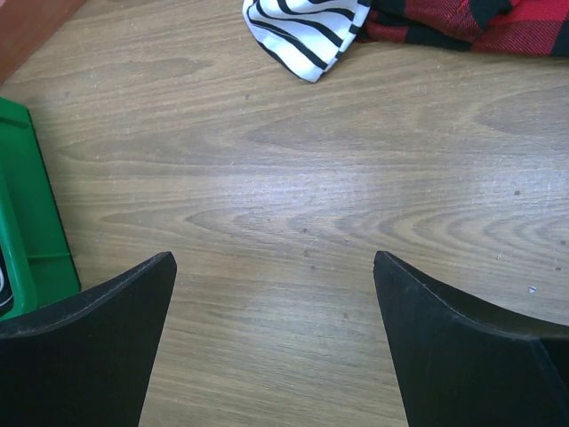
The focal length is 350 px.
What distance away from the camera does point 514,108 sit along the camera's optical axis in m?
0.204

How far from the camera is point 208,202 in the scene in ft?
0.927

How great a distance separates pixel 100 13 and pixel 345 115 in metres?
0.280

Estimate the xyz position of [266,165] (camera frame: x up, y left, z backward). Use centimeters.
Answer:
(3.8, 1.6, -26.4)

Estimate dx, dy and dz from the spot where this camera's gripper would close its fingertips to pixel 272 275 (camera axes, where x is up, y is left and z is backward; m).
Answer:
(-0.025, 0.005, -0.109)

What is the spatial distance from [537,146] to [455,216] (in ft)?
0.194

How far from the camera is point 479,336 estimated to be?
0.221 ft

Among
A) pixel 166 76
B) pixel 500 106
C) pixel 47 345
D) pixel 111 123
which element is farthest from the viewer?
pixel 111 123

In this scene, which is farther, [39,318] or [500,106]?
[500,106]

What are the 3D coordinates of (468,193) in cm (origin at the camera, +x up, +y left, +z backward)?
(1.3, -11.0, -21.1)

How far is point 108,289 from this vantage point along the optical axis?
10.2 cm

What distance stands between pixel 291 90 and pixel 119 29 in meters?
0.198

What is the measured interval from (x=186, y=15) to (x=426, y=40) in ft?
0.673

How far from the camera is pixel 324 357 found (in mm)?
241

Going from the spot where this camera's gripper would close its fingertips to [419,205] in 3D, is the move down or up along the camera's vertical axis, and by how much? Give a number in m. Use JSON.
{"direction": "up", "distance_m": 0.026}

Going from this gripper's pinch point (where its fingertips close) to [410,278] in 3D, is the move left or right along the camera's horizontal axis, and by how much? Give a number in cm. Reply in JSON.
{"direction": "right", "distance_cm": 4.4}

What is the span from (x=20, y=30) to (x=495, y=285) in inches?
18.93

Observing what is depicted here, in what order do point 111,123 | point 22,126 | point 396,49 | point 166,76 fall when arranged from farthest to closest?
point 22,126 → point 111,123 → point 166,76 → point 396,49

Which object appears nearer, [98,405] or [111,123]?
[98,405]

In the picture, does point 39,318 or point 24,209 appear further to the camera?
point 24,209

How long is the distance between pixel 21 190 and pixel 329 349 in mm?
309

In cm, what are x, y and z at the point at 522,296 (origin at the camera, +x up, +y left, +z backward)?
(-4.7, -13.5, -19.8)

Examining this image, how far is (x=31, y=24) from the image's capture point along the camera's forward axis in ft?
1.150

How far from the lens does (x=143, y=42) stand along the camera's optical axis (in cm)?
31.8

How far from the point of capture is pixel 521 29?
0.190 meters

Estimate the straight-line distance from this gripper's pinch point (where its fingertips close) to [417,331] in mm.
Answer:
67

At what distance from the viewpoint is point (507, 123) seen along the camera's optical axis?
0.205 metres
